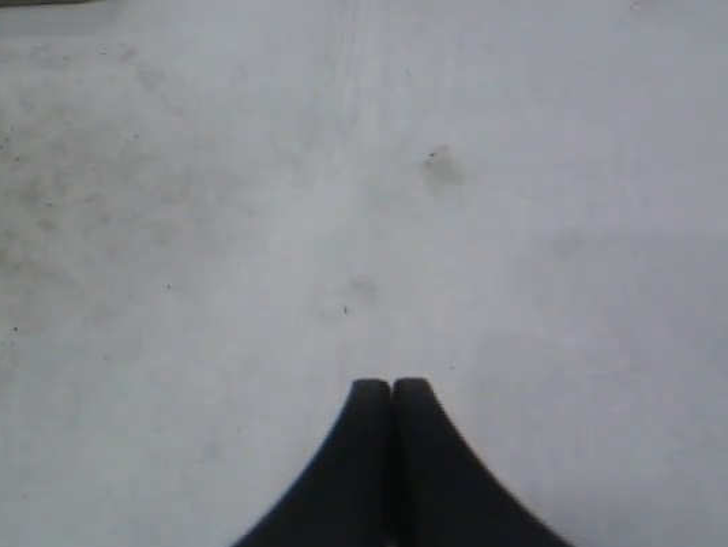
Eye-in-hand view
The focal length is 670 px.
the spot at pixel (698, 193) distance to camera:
24cm
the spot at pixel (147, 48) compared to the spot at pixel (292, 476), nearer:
the spot at pixel (292, 476)
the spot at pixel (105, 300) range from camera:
24cm
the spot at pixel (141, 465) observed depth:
20cm
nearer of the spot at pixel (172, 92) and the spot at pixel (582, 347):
the spot at pixel (582, 347)
